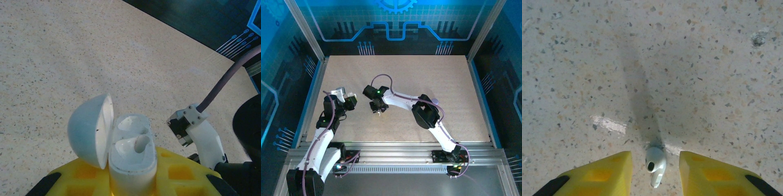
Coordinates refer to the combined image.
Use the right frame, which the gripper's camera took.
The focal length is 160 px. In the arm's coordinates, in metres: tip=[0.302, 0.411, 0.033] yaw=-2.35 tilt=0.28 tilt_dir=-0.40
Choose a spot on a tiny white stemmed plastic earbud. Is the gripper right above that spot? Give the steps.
Tiny white stemmed plastic earbud: at (655, 163)
Where the gripper would land: (657, 147)
Gap right in the picture ≈ 0.000 m
Gap up in the picture ≈ -0.007 m
Picture right, in the arm's axes = (cos(yaw), sin(yaw)) = (cos(-2.35), sin(-2.35)) = (-0.703, -0.711)
Picture up, in the arm's axes = (-sin(yaw), cos(yaw)) = (0.711, -0.703)
Move = gap right × picture right + gap up × picture up = 0.000 × (-0.703, -0.711) + (-0.007) × (0.711, -0.703) = (-0.005, 0.005) m
Target = tip + move = (0.302, 0.411) + (-0.005, 0.005) = (0.297, 0.416) m
Length of the move = √((-0.005)² + 0.005²) = 0.007 m
Lined up (within 0.02 m)? 0.007 < 0.02, so yes
